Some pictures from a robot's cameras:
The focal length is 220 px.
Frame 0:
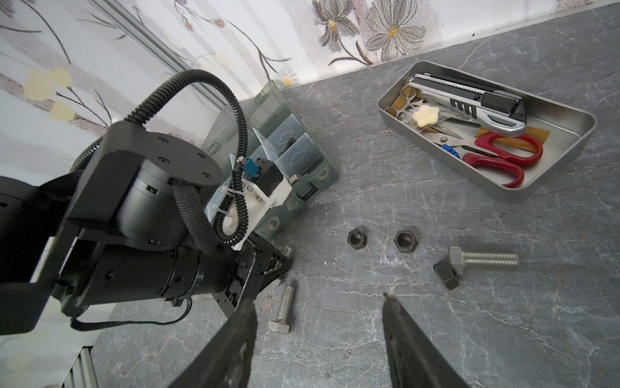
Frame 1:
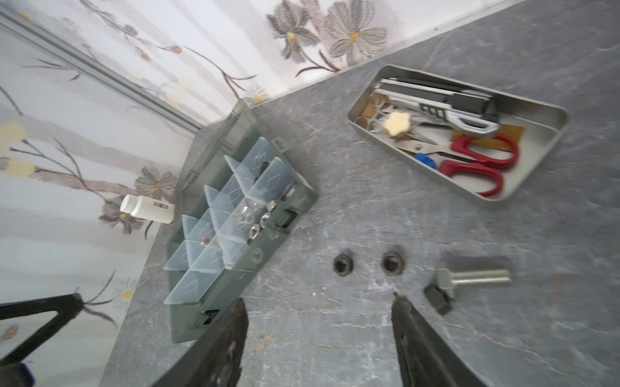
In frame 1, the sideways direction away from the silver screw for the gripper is left.
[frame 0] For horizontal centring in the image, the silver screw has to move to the left.
